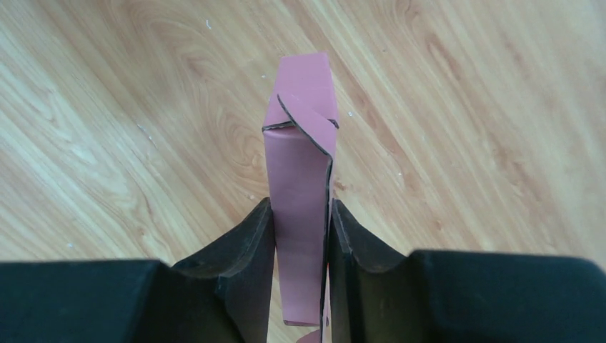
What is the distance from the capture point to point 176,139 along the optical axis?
8.30 inches

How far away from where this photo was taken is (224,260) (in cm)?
7.6

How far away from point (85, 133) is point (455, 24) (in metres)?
0.317

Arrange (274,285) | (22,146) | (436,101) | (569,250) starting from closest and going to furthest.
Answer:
(22,146)
(274,285)
(436,101)
(569,250)

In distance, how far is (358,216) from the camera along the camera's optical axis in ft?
0.836

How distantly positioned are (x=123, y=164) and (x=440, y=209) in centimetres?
26.1

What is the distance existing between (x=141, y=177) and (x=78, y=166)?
0.123 ft

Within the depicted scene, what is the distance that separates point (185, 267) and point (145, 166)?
158 millimetres

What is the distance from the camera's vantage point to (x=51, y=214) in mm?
189

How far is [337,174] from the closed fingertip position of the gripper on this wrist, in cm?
10.7

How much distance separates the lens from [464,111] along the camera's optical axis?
28.8 centimetres

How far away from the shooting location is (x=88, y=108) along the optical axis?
0.637ft

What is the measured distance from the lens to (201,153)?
216mm

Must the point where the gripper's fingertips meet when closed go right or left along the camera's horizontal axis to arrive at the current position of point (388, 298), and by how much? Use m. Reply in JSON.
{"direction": "right", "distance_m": 0.020}

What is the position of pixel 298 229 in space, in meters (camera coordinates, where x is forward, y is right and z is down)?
(0.125, -0.001, 0.024)

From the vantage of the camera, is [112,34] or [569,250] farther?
[569,250]

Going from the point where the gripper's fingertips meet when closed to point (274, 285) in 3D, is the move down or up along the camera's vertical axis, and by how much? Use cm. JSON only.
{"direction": "down", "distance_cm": 7.0}

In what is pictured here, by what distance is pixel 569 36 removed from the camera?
0.332 m

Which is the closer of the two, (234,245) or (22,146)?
(234,245)

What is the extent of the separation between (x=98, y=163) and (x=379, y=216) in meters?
0.213

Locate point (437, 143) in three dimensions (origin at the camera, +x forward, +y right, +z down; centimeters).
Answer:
(27.9, 12.6, -2.4)

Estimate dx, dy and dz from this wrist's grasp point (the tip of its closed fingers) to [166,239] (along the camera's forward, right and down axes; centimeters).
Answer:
(6.0, -8.5, 3.0)

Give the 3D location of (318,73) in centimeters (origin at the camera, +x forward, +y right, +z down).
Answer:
(12.4, 0.7, -3.9)

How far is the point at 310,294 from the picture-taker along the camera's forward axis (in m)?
0.140

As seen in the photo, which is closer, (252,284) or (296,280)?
(252,284)

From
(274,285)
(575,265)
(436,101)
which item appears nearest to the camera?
(575,265)
